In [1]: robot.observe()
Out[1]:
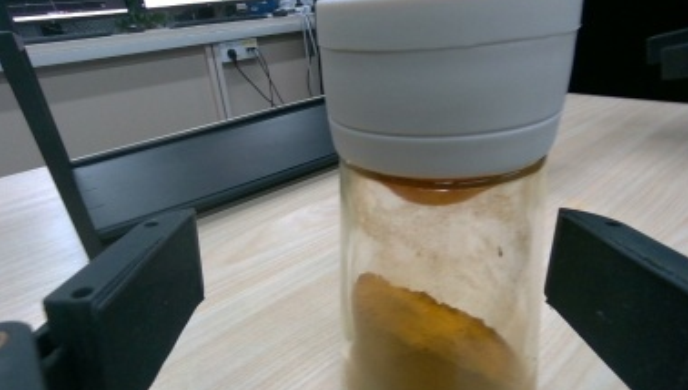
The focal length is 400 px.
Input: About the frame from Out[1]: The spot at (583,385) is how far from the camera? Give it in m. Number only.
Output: 0.12
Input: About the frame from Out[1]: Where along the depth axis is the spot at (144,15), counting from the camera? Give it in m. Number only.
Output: 1.58
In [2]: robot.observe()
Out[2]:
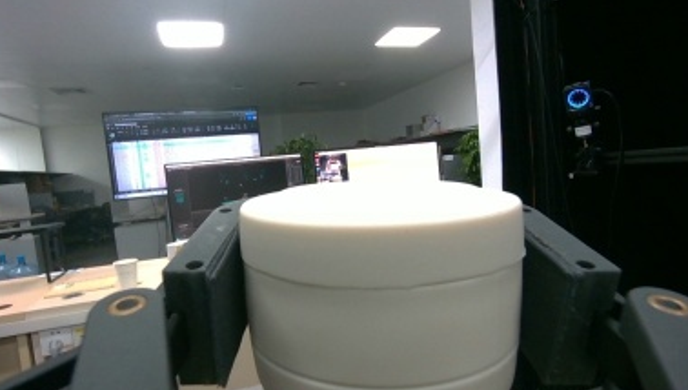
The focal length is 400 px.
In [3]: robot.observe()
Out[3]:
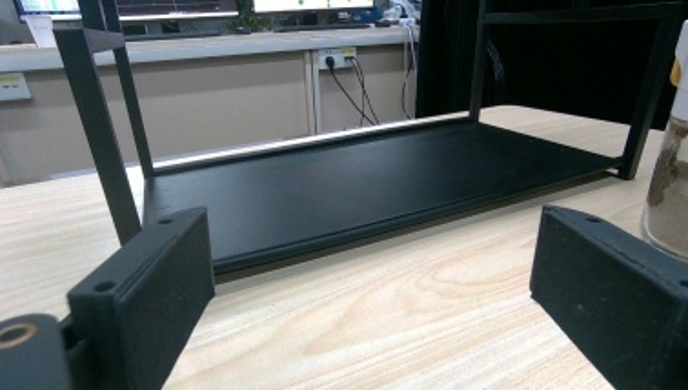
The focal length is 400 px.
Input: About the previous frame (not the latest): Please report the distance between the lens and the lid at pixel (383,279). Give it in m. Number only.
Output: 0.06
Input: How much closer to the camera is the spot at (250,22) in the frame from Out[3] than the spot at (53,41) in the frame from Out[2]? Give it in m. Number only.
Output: 2.14
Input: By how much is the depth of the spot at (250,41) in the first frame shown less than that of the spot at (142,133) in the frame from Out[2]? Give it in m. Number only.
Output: 2.71
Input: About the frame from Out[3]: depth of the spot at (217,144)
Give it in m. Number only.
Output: 1.45
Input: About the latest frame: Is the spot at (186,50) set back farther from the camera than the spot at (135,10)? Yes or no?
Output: No.
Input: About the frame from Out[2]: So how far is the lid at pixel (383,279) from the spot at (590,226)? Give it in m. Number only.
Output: 1.25
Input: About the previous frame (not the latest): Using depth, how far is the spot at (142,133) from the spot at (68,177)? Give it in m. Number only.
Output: 2.15
